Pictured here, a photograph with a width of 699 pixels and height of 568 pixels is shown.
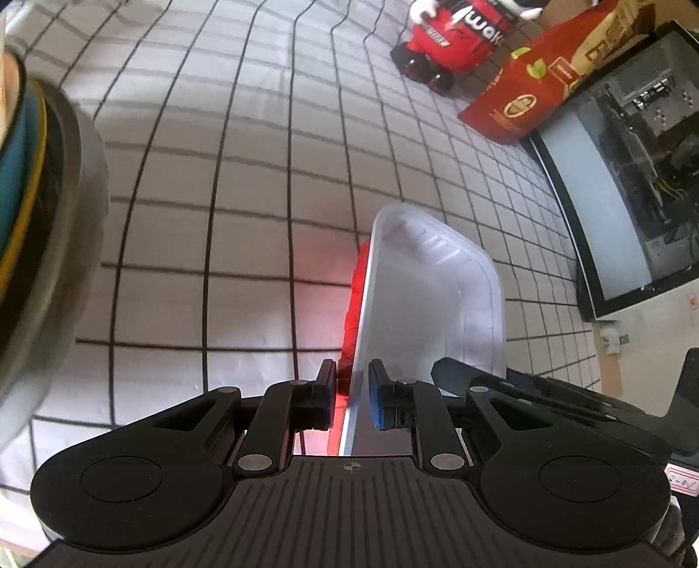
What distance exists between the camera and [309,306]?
0.183 meters

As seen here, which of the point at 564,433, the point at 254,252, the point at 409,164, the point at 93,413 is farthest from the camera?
the point at 409,164

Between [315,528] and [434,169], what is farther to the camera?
[434,169]

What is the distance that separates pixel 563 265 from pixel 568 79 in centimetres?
26.4

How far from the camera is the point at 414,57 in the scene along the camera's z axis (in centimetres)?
33.0

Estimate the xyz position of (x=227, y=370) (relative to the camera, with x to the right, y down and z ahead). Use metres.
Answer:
(-0.062, 0.041, 0.149)

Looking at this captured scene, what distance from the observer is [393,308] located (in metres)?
0.201

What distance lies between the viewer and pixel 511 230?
34.0 centimetres

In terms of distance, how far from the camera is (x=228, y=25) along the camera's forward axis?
22.3 cm

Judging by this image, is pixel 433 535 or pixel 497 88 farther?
pixel 497 88

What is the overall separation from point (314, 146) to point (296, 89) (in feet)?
0.218

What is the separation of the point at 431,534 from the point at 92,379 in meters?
0.152

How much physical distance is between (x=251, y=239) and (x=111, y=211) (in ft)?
0.277

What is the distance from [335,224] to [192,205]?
92 mm

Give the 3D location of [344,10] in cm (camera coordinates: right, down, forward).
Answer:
(-1.0, -33.0, 28.2)

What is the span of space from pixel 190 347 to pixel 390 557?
0.137 meters

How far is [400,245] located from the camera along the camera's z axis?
0.210 m

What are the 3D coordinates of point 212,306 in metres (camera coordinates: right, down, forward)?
(-0.071, 0.009, 0.155)

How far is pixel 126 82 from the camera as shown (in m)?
0.157

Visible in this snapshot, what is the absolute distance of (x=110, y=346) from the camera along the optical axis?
12.1cm

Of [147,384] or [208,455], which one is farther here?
[147,384]

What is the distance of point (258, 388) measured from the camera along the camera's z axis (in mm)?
154

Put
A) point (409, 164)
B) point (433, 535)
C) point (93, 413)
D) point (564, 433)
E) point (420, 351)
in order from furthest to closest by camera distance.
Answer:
point (409, 164) → point (420, 351) → point (93, 413) → point (564, 433) → point (433, 535)
